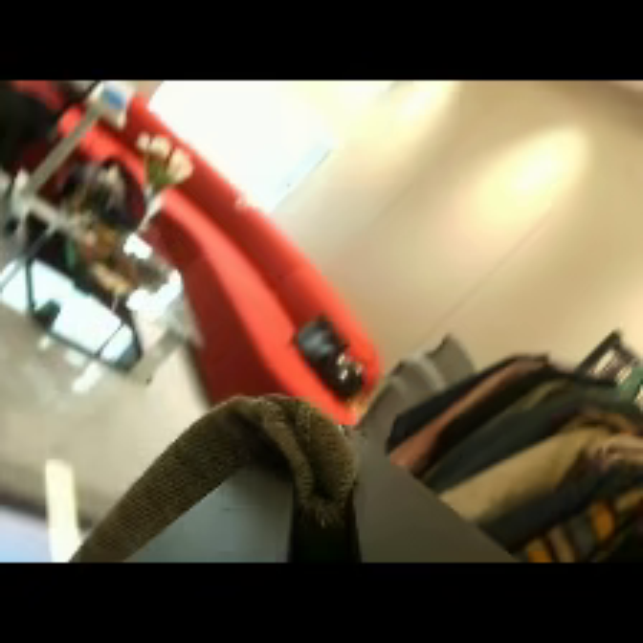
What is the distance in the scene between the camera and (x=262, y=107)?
577.5 centimetres

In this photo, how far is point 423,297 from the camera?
5.182 m

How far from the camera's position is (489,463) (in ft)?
4.791

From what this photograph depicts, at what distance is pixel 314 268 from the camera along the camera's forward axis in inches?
227.79

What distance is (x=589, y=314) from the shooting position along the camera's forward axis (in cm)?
438.6

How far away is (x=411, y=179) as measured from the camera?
219.61 inches

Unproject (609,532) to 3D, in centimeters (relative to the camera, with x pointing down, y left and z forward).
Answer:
(36.4, -56.4, 125.3)

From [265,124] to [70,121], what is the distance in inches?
89.89

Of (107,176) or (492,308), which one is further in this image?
(492,308)

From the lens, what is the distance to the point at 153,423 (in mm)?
3341

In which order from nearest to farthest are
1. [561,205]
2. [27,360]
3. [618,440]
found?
[618,440], [27,360], [561,205]

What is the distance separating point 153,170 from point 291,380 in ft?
4.930

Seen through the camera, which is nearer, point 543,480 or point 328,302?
point 543,480

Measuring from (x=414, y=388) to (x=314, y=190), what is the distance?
2.874 meters

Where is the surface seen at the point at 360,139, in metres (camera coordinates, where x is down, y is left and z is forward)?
(-1.679, -0.523, 5.981)

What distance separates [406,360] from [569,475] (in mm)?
2559

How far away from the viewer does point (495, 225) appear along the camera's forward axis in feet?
16.474

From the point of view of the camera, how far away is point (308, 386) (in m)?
4.569

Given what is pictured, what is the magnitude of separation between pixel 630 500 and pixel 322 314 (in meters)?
4.121

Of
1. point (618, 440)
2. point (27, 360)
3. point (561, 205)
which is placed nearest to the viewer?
point (618, 440)

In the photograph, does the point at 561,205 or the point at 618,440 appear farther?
the point at 561,205

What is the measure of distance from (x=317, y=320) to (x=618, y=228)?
7.145 ft

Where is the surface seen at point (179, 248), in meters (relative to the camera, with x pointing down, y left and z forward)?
(-0.605, 0.866, 4.955)
